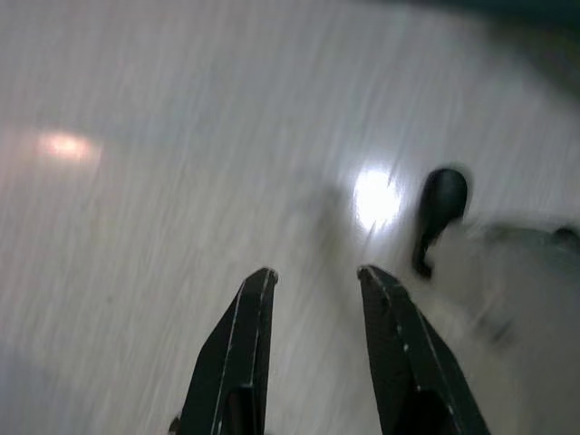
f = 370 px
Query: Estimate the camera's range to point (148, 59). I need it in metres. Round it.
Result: 0.66
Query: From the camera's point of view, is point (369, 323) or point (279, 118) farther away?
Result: point (279, 118)
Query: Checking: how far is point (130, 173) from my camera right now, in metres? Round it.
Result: 0.67
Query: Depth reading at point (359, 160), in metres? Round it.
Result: 0.60
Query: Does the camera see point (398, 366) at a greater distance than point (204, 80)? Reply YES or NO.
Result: NO
